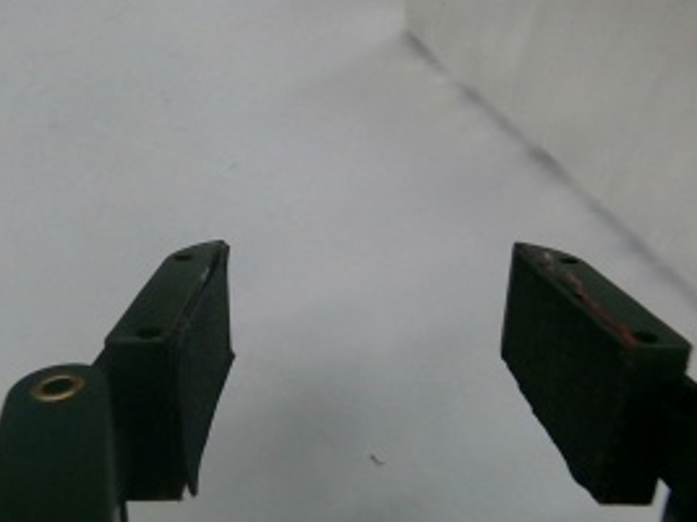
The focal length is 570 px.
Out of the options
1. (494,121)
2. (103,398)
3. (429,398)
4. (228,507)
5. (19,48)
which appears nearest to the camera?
(103,398)

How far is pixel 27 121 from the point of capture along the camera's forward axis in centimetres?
23.8

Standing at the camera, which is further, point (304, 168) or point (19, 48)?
point (19, 48)

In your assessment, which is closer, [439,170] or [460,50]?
[439,170]

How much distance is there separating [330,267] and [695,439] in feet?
0.448

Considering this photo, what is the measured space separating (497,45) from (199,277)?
18.6 cm

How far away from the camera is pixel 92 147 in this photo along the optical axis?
22.8 cm

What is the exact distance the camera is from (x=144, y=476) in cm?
7.4

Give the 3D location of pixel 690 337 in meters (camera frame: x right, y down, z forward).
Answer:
(0.106, 0.024, 0.183)

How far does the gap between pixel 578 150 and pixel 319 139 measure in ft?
0.325

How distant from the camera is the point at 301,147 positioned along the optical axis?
23.1 cm

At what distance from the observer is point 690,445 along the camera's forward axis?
7.0 centimetres

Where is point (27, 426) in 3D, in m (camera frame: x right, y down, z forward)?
(-0.035, 0.018, 0.059)

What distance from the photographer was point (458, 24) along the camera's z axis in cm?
24.6

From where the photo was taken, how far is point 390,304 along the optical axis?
0.188 meters

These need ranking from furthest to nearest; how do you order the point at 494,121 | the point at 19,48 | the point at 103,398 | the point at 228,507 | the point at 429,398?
the point at 19,48, the point at 494,121, the point at 429,398, the point at 228,507, the point at 103,398

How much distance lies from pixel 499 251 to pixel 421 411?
0.066 m

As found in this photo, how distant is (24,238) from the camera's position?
0.656ft

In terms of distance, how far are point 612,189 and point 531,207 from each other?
28 mm

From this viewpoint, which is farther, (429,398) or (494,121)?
(494,121)

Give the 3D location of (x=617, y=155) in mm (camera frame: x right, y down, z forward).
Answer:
(91, -36, 198)

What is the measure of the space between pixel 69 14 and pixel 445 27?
19.6 centimetres

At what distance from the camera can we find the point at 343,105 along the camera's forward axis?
247 millimetres
